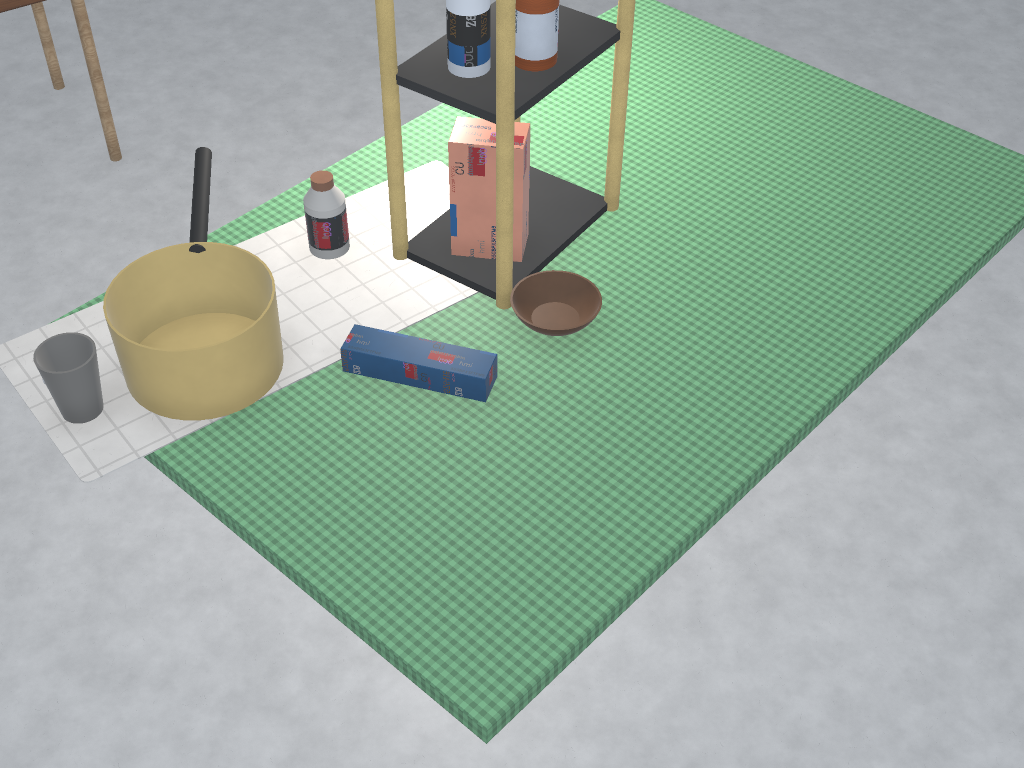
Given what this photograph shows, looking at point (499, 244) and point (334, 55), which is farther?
point (334, 55)

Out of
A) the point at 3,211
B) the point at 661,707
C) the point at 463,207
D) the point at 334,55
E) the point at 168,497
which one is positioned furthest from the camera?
the point at 334,55

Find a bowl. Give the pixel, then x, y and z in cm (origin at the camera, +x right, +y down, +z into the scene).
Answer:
(556,302), at (5.8, -10.7, 169.2)

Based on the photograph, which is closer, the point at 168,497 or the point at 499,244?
the point at 499,244

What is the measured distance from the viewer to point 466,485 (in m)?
1.467

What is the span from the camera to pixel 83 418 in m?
1.524

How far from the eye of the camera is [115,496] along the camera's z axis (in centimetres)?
230.1

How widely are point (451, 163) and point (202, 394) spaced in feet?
1.410

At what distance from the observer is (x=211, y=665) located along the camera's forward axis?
2.050m

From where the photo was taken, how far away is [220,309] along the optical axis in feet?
5.460

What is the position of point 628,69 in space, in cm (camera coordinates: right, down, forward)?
(15.2, -41.1, 168.3)

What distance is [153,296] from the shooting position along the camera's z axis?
161.4 cm

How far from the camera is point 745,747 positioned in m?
1.954

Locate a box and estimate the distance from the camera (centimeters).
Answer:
(481, 188), 165.9 centimeters

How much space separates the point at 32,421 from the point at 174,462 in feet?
3.527

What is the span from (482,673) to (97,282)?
5.719 ft

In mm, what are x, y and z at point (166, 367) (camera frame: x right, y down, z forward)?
(-395, -19, 1472)

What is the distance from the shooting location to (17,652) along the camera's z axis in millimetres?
2064

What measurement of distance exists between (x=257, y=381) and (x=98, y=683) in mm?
760
